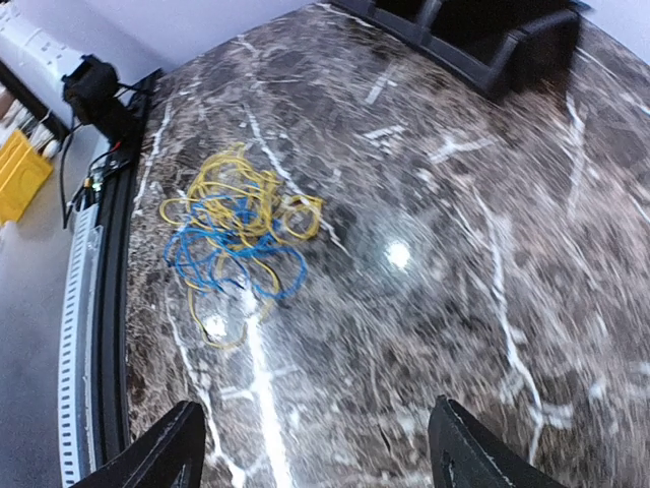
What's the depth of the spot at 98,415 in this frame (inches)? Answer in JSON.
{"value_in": 11}

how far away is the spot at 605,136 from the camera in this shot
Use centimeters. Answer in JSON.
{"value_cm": 25}

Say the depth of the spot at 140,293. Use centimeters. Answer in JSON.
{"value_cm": 34}

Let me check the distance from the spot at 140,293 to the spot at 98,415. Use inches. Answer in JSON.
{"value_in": 6}

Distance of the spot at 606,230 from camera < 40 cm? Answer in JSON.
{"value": true}

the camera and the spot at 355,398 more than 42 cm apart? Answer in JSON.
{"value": false}

